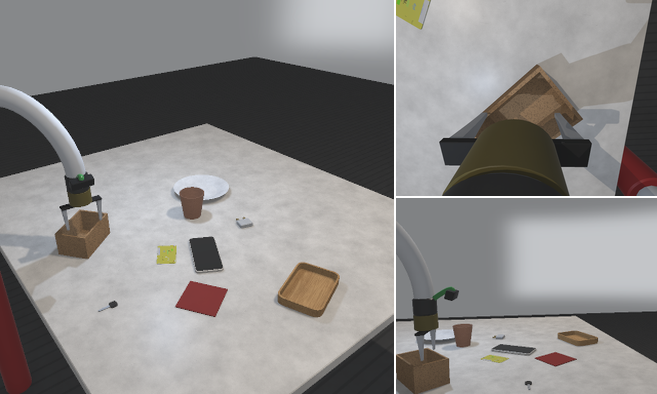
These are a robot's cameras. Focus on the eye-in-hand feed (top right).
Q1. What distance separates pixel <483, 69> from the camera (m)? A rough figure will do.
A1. Approximately 0.22 meters

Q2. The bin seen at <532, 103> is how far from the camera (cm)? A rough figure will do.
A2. Approximately 24 centimeters

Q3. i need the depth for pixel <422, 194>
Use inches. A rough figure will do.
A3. Approximately 12 inches

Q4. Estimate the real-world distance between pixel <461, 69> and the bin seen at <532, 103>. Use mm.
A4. Approximately 143 millimeters

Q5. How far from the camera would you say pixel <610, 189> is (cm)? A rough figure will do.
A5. Approximately 30 centimeters

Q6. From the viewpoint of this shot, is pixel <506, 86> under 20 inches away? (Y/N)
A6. Y

